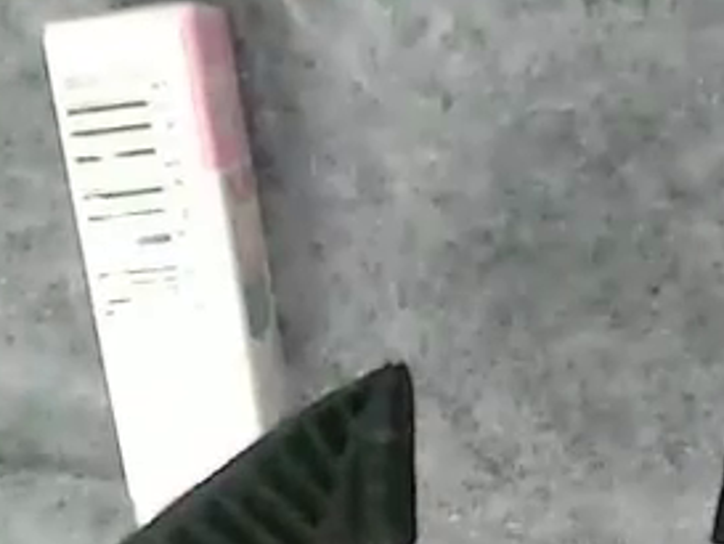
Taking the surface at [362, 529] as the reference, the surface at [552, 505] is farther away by 2.9 centimetres.
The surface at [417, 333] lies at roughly 14.6 centimetres from the camera.
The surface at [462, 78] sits 13.9 centimetres from the camera.
